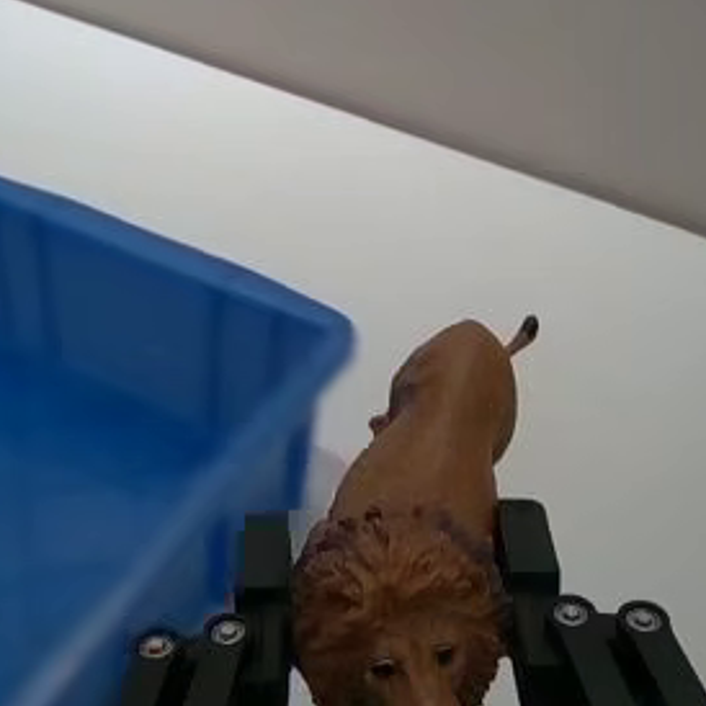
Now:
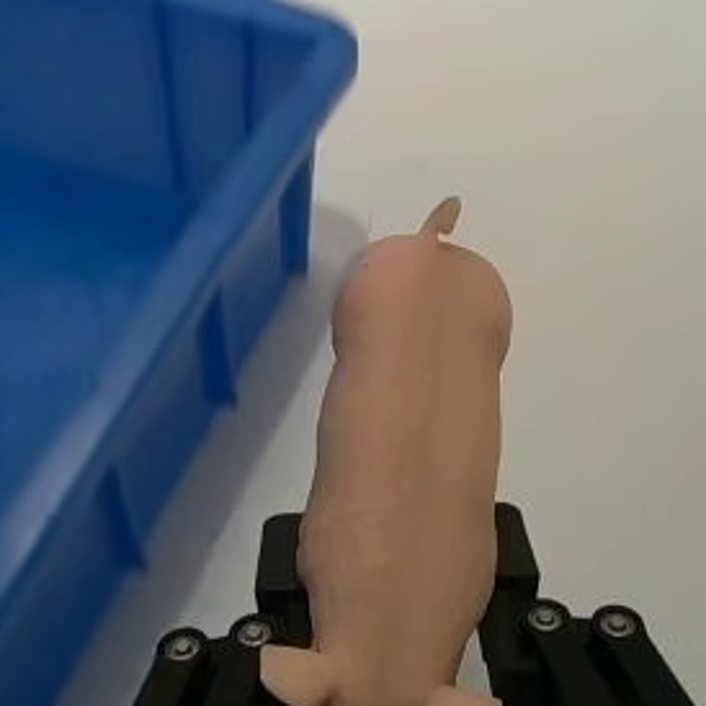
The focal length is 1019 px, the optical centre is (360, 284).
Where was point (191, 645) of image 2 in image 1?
on the gripper
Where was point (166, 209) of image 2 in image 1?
[199, 443]
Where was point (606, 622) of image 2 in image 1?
on the gripper
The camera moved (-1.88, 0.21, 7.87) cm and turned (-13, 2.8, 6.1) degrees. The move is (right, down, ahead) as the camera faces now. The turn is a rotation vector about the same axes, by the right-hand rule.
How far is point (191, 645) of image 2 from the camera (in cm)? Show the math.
Same point in image 1: it moves with the camera, so can't triangulate
Depth by eye ≈ 14.4 cm
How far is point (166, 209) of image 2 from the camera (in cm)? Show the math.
Same point in image 1: (199, 443)
Lens distortion: small
Corrected for the turn = (199, 443) rotated by (13, -2.8, -6.1) degrees = (155, 230)
Disparity in y = 230 − 209 = 21 px
Pixels from centre = 230 − 284 = -54 px
Depth = (focal length × move down − pixels from centre × move ahead) ÷ disparity = (1019 × 0.21 − (-54) × 7.87) ÷ 21 = (213.99 − (-424.98)) ÷ 21 = 638.97 ÷ 21 = 30.4 cm
